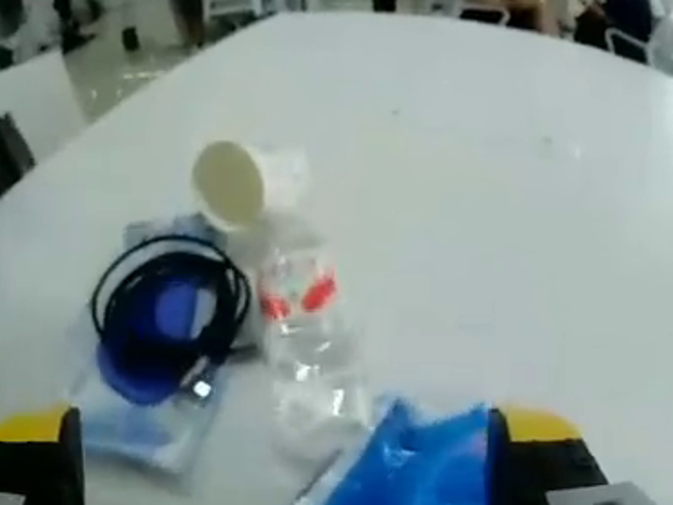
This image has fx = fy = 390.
### Is the white paper cup at pixel (243, 184) less than 80 mm wide?
yep

### As seen in the frame, should the white paper cup at pixel (243, 184) be carried up or down to reach the bottle at pixel (307, 342)?
down

